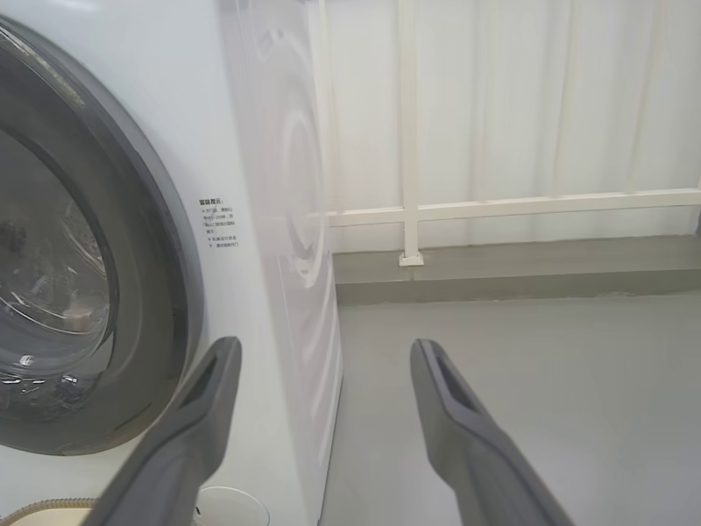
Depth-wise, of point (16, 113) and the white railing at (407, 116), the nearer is point (16, 113).
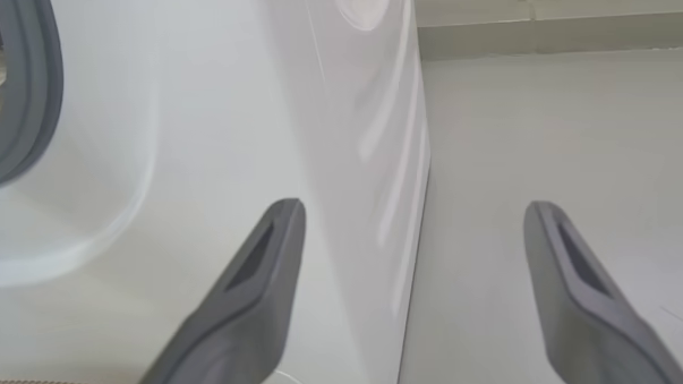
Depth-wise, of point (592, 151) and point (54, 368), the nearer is point (54, 368).
